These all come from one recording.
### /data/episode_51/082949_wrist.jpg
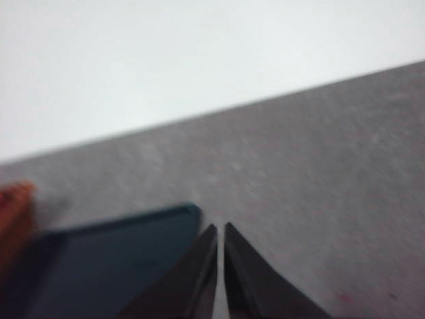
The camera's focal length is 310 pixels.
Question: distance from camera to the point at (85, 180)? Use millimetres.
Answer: 600

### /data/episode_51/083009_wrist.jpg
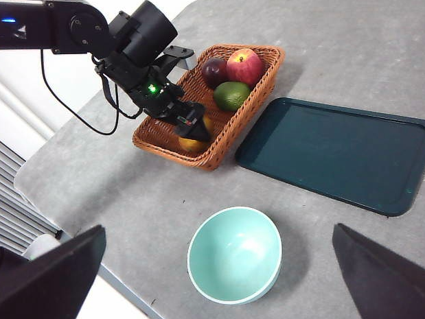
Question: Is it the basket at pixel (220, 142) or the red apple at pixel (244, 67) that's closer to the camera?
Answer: basket

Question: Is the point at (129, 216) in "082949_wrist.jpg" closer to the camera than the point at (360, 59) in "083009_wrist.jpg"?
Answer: Yes

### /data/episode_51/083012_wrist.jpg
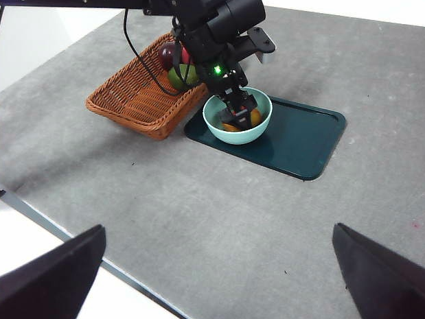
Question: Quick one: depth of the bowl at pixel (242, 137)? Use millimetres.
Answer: 513

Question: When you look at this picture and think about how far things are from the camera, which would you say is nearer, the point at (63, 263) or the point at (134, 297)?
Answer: point at (63, 263)

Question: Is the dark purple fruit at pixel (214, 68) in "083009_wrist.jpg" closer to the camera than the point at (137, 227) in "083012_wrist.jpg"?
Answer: No

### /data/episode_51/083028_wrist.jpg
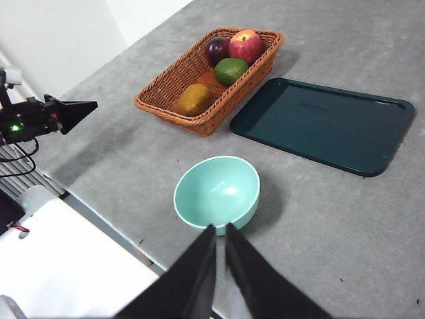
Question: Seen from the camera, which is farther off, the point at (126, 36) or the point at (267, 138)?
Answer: point at (126, 36)

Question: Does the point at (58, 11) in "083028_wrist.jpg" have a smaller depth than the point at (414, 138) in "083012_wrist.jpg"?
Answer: No

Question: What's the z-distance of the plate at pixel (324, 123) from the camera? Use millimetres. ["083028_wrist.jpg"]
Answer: 508

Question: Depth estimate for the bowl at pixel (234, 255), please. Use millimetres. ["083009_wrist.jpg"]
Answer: 425

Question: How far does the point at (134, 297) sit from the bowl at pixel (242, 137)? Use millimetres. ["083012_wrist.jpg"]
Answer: 286

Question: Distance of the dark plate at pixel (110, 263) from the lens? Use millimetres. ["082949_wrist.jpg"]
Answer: 374

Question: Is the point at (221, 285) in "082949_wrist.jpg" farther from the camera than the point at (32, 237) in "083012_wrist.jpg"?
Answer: No

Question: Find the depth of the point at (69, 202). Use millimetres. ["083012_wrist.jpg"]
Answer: 532

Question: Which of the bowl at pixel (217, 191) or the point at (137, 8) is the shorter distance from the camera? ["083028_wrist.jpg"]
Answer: bowl at pixel (217, 191)

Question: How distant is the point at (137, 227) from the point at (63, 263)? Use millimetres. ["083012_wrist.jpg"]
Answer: 396

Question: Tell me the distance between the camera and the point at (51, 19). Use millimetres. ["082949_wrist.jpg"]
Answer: 660

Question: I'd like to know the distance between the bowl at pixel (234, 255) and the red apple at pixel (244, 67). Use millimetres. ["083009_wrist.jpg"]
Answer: 333

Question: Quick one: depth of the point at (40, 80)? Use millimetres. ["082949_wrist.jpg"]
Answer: 730

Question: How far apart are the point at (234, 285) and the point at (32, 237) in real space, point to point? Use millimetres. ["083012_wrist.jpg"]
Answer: 329

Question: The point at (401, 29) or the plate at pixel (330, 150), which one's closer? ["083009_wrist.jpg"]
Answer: plate at pixel (330, 150)

